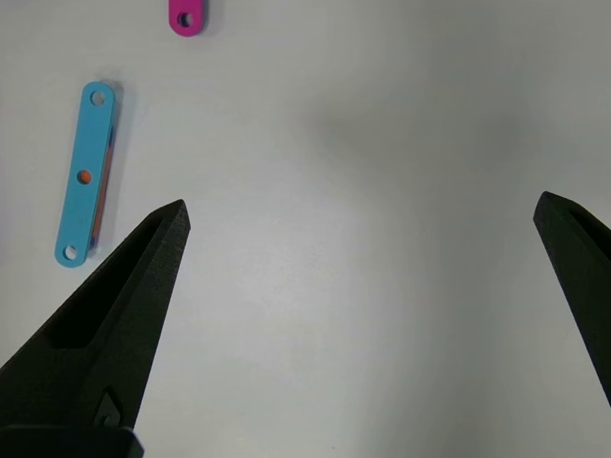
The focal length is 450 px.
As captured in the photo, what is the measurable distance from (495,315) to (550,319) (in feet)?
0.122

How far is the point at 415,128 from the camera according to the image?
11.16 inches

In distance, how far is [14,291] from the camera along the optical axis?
12.57 inches

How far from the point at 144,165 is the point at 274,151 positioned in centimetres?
8.6

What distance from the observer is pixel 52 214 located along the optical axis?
1.015 ft

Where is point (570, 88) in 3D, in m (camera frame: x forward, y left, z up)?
(0.273, -0.166, 0.088)

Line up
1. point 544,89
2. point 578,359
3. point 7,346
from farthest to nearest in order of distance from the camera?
point 7,346 → point 578,359 → point 544,89

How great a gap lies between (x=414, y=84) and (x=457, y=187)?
7.1 cm

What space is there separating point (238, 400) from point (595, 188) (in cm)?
27.9

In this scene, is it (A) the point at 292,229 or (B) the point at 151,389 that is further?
(B) the point at 151,389

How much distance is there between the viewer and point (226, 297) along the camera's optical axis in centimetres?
30.8

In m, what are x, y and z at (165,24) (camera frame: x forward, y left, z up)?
(0.286, 0.087, 0.128)

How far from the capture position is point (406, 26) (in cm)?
27.6

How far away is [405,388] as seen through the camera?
30.7 centimetres

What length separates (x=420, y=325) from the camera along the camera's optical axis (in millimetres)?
300

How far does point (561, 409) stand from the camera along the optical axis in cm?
30.0

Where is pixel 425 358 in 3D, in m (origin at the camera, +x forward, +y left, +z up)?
(0.303, -0.082, -0.088)

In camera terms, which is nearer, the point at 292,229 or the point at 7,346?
the point at 292,229

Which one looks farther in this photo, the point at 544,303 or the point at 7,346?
the point at 7,346

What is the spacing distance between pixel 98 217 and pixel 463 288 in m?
0.248

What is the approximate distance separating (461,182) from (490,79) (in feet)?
0.217

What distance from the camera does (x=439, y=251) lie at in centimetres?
29.3

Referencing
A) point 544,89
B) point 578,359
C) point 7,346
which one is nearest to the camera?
point 544,89
